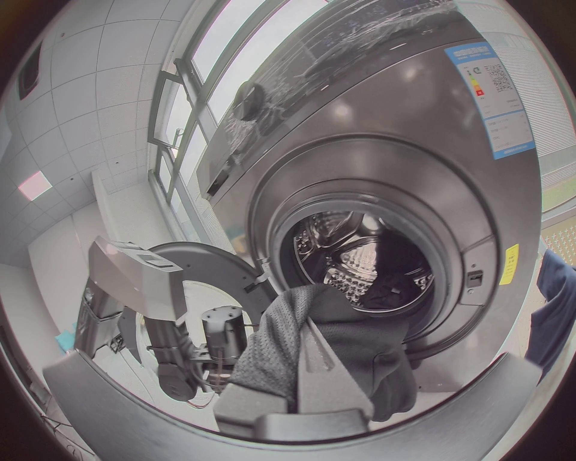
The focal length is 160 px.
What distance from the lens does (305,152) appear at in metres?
0.182

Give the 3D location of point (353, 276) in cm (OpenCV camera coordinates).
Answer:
(24.5, 17.4, 54.9)

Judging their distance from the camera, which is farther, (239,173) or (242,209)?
(242,209)

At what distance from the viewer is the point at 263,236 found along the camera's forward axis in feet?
1.045

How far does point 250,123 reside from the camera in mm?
193

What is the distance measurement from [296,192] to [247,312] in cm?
29.5

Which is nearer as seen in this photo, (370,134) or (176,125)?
(370,134)

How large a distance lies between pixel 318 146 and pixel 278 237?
169 mm

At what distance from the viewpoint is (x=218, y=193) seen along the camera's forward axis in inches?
13.33

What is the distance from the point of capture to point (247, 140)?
0.212m

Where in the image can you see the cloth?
(360,341)

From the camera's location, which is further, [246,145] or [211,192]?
[211,192]

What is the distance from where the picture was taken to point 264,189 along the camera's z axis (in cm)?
25.2

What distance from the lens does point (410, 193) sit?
0.136 meters

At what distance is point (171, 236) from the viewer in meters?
2.999

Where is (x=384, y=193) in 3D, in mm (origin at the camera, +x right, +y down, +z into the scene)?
(106, -41, 152)

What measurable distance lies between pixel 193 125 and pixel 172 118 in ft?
2.657

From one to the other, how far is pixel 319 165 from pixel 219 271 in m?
0.286
